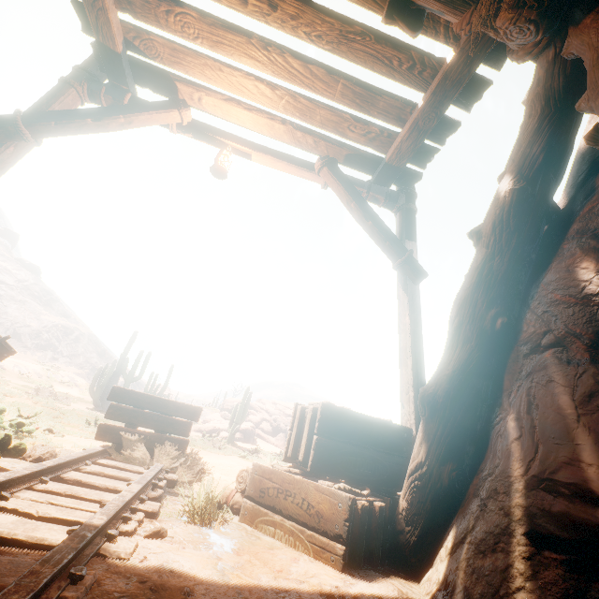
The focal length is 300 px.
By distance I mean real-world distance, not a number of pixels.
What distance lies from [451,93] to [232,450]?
48.5 ft

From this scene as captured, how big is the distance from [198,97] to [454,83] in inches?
123

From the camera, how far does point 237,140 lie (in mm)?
4184

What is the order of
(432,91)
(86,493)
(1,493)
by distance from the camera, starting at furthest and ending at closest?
(432,91)
(86,493)
(1,493)

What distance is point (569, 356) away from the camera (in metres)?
1.75

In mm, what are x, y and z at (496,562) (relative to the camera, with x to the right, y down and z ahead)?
(1014, 1351, 1541)

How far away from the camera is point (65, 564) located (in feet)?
3.93

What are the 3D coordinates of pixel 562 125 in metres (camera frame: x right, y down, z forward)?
(1.99, -1.32, 2.27)

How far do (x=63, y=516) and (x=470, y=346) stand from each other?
2957 millimetres

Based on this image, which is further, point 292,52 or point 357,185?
point 357,185

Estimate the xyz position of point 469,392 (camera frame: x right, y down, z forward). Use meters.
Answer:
(1.30, 0.71, 2.29)

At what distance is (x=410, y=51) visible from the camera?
3.05 m

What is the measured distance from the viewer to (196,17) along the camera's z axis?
3197 millimetres

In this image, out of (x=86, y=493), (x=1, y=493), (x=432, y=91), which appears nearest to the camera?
(x=1, y=493)

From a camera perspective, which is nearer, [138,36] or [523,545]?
[523,545]

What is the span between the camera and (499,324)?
223 cm

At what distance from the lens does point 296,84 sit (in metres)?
3.58

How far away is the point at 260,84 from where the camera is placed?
3.68 meters

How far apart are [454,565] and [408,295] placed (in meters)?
2.61

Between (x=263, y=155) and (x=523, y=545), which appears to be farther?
(x=263, y=155)

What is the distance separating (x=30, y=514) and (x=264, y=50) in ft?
14.7

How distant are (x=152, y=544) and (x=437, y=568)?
6.14 ft

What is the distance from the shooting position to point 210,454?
1146cm
